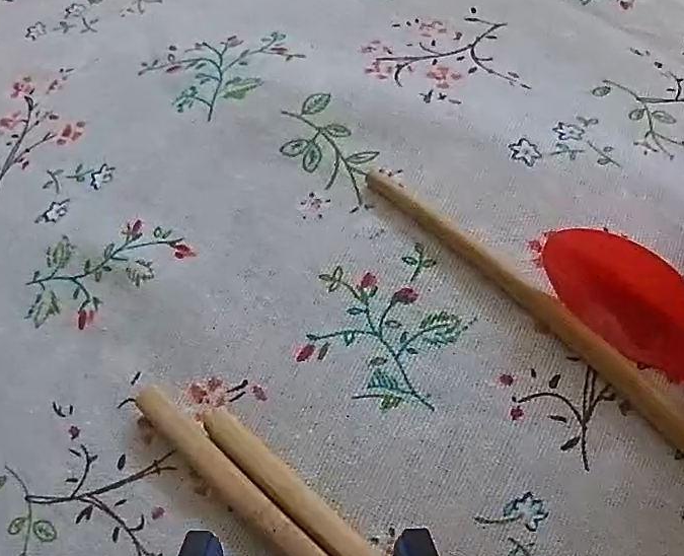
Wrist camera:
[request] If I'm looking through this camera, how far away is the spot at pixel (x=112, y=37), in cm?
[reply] Roughly 22.8 cm.
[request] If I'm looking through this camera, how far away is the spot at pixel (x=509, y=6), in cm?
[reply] Roughly 20.8 cm.
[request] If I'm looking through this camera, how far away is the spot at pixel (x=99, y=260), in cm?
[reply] Roughly 17.5 cm.
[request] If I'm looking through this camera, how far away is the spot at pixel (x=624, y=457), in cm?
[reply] Roughly 13.0 cm.
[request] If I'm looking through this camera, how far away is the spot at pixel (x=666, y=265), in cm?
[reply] Roughly 12.8 cm.
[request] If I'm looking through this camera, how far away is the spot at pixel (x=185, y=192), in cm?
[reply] Roughly 18.2 cm.
